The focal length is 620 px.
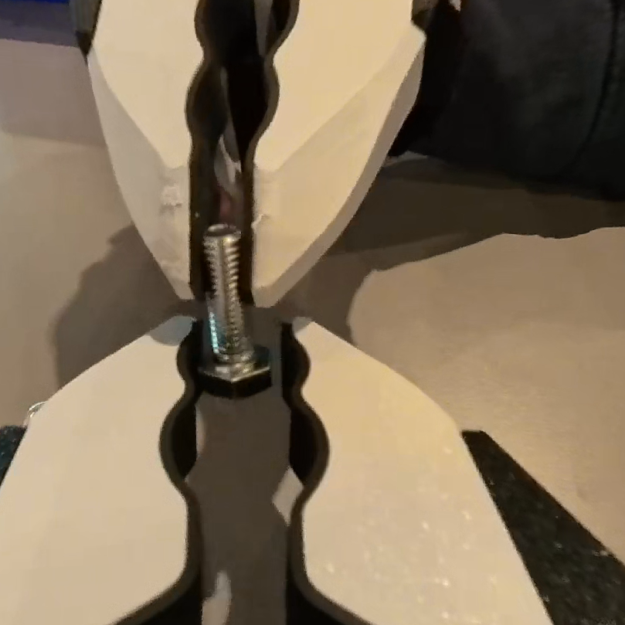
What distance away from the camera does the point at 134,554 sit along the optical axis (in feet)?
0.23

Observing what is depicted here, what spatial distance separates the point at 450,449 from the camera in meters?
0.09

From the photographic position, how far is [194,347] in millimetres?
119

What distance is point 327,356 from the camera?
0.11 metres

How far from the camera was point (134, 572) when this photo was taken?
0.07 meters

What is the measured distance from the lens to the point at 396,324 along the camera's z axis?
0.21 metres

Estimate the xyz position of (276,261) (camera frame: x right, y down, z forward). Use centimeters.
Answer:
(-0.7, -0.8, 10.6)

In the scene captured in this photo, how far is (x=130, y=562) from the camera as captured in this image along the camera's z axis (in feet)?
0.23

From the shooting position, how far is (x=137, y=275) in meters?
0.23

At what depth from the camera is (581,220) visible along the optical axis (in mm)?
249
